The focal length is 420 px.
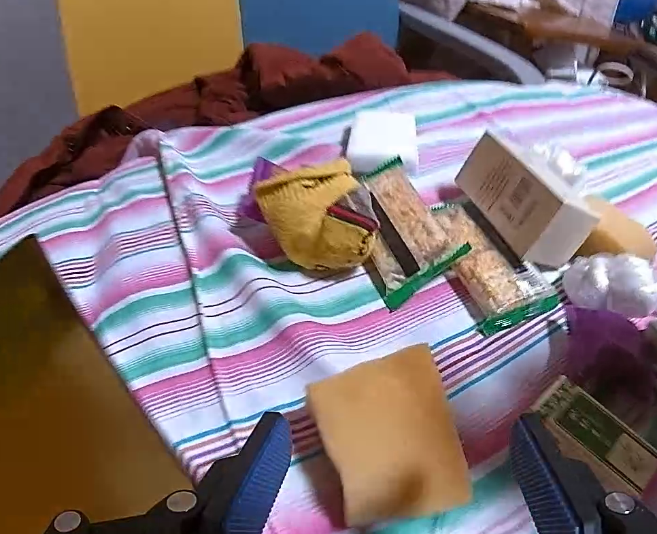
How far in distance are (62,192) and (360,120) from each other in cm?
31.4

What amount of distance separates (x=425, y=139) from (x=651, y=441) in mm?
326

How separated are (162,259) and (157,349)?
7.6 centimetres

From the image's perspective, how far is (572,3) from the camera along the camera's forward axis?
1081 millimetres

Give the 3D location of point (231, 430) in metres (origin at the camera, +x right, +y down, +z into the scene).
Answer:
(-0.051, 0.080, 0.195)

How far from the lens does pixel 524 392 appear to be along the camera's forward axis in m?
0.205

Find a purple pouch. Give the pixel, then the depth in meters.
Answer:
[603, 344], 0.190 meters

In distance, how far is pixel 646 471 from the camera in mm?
131

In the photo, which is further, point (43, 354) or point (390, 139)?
point (390, 139)

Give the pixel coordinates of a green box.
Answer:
[603,433]

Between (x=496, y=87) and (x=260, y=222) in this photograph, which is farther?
(x=496, y=87)

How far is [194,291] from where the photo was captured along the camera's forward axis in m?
0.260

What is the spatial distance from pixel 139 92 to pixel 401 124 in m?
0.669

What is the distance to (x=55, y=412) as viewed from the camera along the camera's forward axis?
0.676ft

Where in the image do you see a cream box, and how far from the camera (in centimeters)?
[521, 198], 25.2 centimeters

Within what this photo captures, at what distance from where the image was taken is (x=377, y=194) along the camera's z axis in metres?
0.292

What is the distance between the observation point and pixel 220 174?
0.360m

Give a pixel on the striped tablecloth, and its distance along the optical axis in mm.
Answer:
[286,307], 238 mm

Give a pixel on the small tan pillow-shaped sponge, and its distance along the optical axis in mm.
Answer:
[390,433], 156 mm

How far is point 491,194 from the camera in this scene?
27.8 cm

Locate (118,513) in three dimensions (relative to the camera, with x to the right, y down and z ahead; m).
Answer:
(-0.113, 0.118, 0.165)
